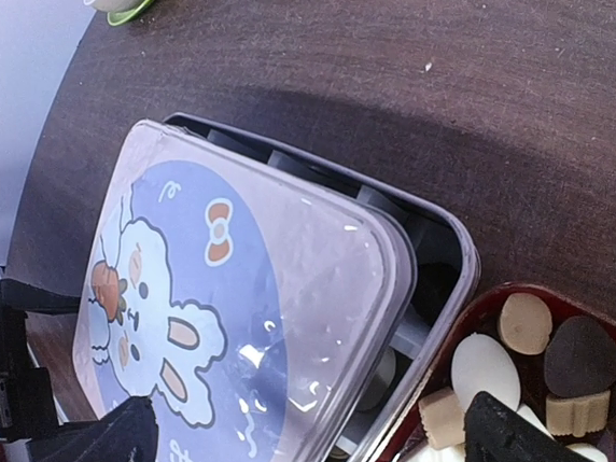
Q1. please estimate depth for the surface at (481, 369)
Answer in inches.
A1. 5 in

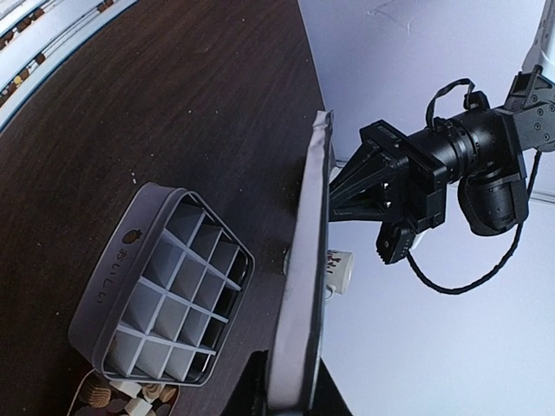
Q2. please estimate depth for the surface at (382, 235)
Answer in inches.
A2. 12 in

